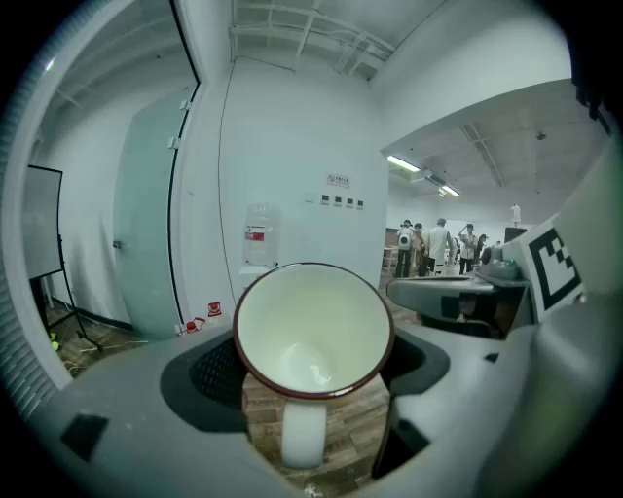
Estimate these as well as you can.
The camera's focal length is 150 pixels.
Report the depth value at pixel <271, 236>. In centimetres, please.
It's roughly 103.2 centimetres from the lens.
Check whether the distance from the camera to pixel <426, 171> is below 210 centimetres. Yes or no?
no
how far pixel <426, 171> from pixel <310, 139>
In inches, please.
155.6 inches or so.
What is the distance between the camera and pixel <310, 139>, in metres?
Roughly 1.218 metres from the viewpoint.
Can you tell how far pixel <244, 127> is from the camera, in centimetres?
I'd say 101.7 centimetres.
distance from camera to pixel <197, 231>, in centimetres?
Depth: 104.3 centimetres.
